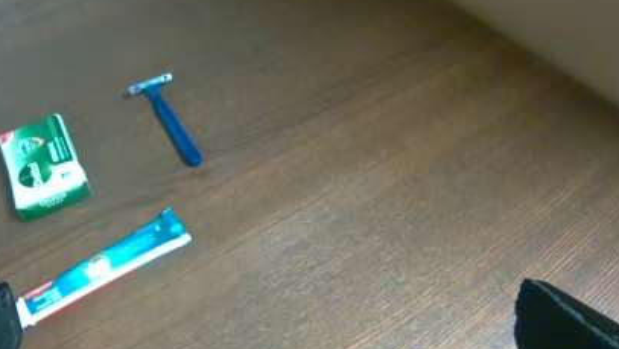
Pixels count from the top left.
With respect to the image's vertical axis, is the blue razor at pixel 148,86 displaced down or up from the toothpaste tube at pixel 161,236?
A: down
B: up
Answer: B
Toward which side of the frame must the green packet at pixel 47,177 be moved to get to the blue razor at pixel 148,86? Pick left or right.
A: right
B: left
Answer: A
The green packet at pixel 47,177 doesn't move. Which way, right or left, does the toothpaste tube at pixel 161,236 need to travel in the image to reach it?
A: right
B: left
Answer: B
I'm curious, is the green packet at pixel 47,177 wider than 2 cm?
A: No
B: Yes
Answer: B
